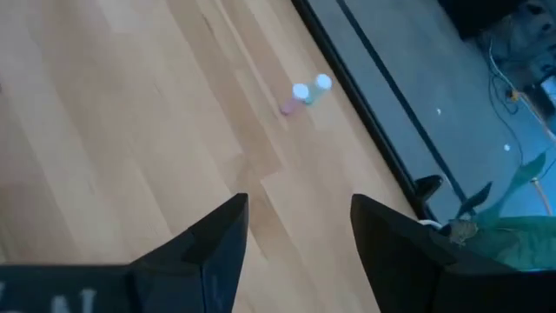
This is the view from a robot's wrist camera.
Based on the image, should the gripper go left or right to retreat from the white cap seen at (323, 82)? Return JSON. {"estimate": "left"}
Looking through the camera, how would the white cap seen at (323, 82) have to move, left/right, up/down and forward/back, to end up at the small bottle seen at (300, 90)? Measure in cm. Positive means right and up and forward. Return JSON. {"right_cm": -4.0, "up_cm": -2.1, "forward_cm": -2.9}
